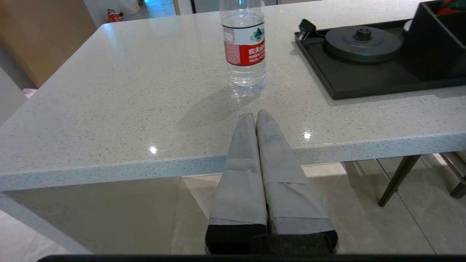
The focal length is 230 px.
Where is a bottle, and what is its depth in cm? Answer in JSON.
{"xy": [241, 16], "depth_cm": 30.0}
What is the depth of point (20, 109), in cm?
41.9
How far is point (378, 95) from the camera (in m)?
0.37
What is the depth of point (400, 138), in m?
0.30
